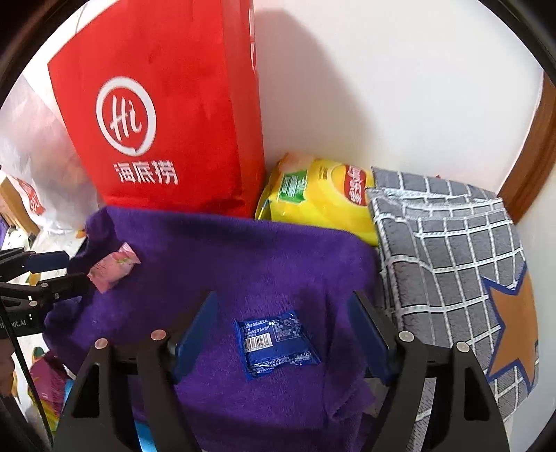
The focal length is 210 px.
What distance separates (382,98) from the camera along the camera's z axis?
7.77 inches

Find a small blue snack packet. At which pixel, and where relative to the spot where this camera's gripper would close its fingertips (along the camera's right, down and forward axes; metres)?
[276,344], offset (-0.005, 0.047, 0.023)

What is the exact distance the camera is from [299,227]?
0.208m

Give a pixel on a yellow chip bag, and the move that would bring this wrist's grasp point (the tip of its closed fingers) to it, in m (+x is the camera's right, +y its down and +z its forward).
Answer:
[320,195], offset (0.040, -0.081, 0.095)

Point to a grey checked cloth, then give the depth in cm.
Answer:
[448, 250], 19.0 cm

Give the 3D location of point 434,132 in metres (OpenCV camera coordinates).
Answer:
(0.209, -0.143, 0.212)

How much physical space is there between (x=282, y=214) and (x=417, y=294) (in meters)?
0.148

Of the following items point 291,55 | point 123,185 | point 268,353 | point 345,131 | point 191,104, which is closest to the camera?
point 191,104

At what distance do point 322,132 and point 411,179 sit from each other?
0.411 feet

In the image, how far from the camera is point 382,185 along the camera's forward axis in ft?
0.718

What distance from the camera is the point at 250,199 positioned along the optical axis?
21.9cm

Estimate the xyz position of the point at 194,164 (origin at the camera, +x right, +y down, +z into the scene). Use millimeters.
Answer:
(-76, -63, 168)

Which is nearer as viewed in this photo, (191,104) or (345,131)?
(191,104)

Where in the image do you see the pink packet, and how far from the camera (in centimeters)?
(113, 266), 18.0 centimeters

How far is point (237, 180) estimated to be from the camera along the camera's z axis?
0.182m

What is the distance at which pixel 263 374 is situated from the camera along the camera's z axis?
14.5 cm

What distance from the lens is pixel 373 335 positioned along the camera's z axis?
75 millimetres

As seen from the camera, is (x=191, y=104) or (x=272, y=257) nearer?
(x=191, y=104)

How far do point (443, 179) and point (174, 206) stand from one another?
336mm

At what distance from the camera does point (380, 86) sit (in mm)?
185

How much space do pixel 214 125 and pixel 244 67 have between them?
5.6 cm
